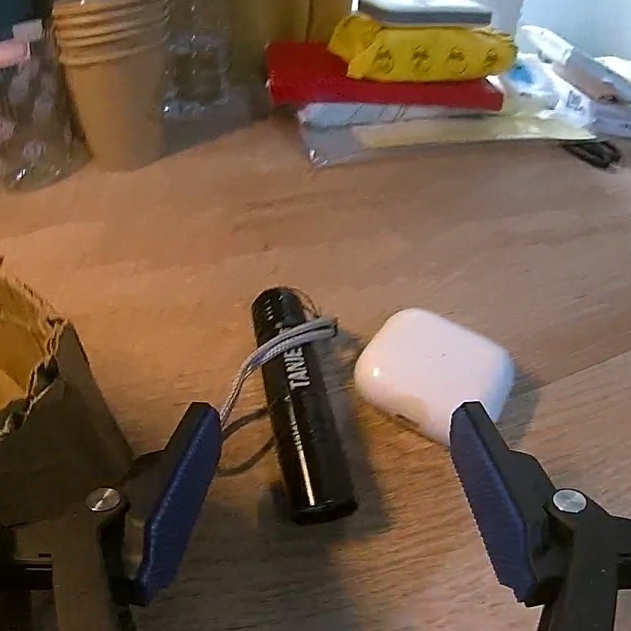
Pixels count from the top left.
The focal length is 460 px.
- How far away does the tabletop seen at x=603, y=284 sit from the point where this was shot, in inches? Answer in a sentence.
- The tabletop seen at x=603, y=284 sits 8.5 in from the camera.
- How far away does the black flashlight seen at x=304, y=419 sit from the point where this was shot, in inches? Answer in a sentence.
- The black flashlight seen at x=304, y=419 sits 5.4 in from the camera.
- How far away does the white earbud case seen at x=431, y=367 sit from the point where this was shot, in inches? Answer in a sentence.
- The white earbud case seen at x=431, y=367 sits 5.9 in from the camera.
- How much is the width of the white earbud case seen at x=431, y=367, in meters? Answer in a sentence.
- The white earbud case seen at x=431, y=367 measures 0.052 m across.
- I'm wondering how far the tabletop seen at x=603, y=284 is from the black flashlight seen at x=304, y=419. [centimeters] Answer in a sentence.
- The black flashlight seen at x=304, y=419 and the tabletop seen at x=603, y=284 sit about 17.7 cm from each other.
